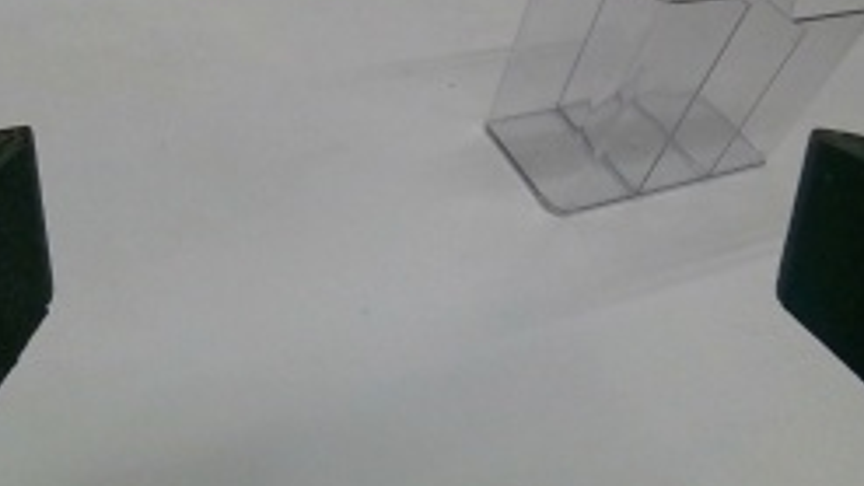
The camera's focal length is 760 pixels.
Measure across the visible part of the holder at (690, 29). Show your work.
Actual span ≈ 13.4 cm
Edge pixels: (507, 61), (843, 53)
Apparent span = √((843 − 507)² + (61 − 53)²) = 336 px
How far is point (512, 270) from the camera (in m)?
0.279
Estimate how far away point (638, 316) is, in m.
0.273
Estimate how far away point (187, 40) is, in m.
0.351
